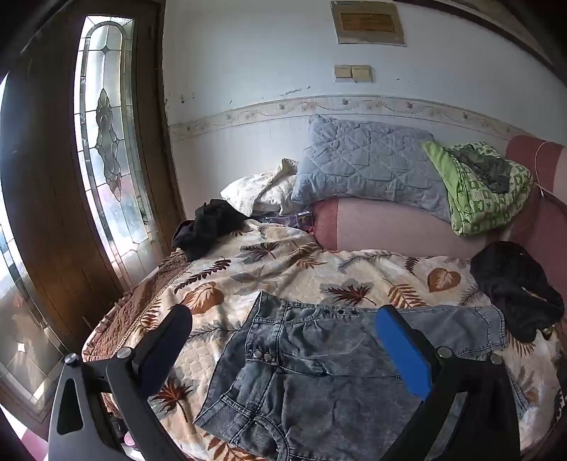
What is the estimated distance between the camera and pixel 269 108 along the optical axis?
0.91 meters

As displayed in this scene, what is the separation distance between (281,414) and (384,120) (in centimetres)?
106.0

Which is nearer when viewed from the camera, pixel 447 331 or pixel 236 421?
pixel 236 421

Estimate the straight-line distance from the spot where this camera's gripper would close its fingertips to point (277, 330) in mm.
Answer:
325

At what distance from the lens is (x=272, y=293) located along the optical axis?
0.56m

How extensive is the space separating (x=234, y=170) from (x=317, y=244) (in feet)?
2.13

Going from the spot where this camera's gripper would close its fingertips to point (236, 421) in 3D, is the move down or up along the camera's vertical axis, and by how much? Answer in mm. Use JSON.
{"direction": "down", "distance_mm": 242}

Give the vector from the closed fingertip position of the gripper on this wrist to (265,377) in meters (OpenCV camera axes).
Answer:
(-0.031, 0.202, 0.204)

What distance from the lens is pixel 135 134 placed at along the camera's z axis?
0.84m

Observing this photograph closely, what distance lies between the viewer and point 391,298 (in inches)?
20.19

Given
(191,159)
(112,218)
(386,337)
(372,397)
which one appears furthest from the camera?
(191,159)

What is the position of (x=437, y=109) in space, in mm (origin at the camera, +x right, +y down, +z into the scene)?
(697, -607, 646)

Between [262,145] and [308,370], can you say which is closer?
[308,370]

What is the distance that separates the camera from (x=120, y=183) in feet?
2.72

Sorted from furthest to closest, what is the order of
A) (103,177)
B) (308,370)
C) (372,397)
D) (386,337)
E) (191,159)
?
(191,159) → (103,177) → (308,370) → (372,397) → (386,337)

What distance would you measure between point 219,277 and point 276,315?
0.795 feet

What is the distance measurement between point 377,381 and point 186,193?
4.596ft

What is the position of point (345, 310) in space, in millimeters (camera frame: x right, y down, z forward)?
(147, 156, 479)

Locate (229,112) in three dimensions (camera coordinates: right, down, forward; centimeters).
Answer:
(-28.5, -69.9, 97.9)

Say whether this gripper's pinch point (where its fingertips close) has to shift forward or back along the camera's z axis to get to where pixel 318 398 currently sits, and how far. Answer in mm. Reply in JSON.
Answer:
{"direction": "forward", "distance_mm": 156}

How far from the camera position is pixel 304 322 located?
1.457 feet

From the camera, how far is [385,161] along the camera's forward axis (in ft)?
2.18

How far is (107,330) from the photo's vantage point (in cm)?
42.6

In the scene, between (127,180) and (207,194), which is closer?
(127,180)

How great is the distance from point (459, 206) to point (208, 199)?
1280 mm

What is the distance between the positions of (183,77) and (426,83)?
1315 mm

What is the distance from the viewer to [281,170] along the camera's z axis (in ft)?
2.84
